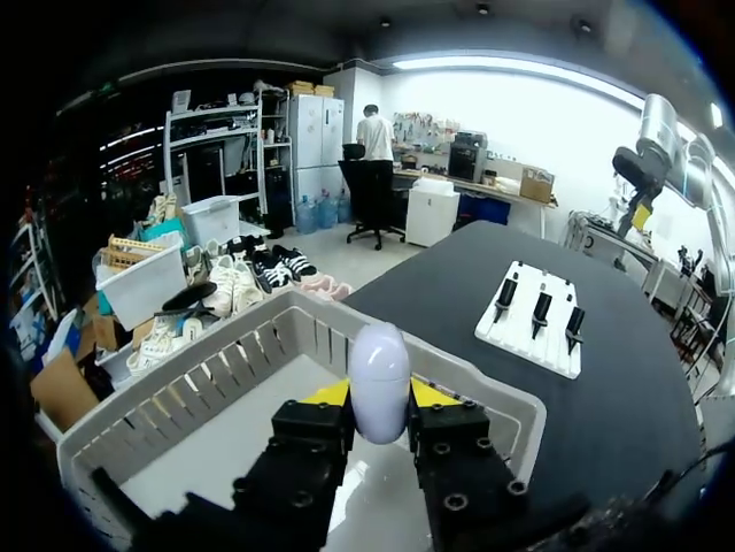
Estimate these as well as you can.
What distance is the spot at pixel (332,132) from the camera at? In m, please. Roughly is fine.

2.90

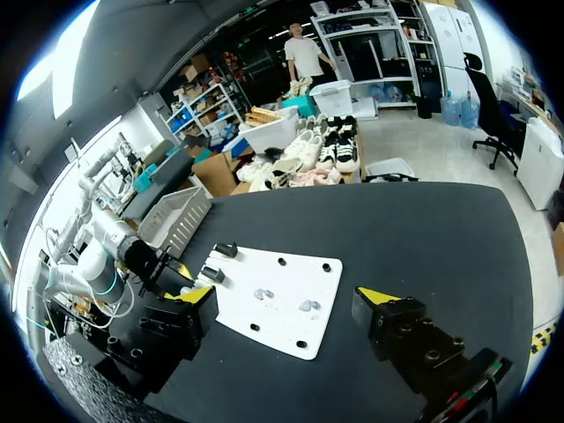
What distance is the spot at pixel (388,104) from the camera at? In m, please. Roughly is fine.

2.07

